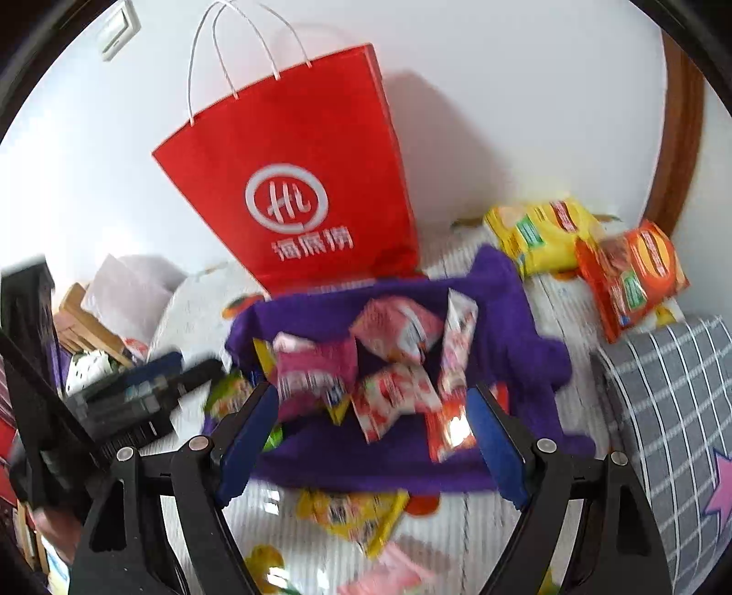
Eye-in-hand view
The estimated depth of the point at (382, 98) from the camera is 7.2 inches.
The camera is separated from the point at (401, 354) by 9.7 inches.
The point at (436, 76) and the point at (588, 408) differ in depth, and the closer of them is the point at (588, 408).
In camera coordinates, the point at (206, 251) has a depth of 18.5 inches.
Of the point at (185, 284) and the point at (230, 475), the more distant from the viewpoint is the point at (185, 284).
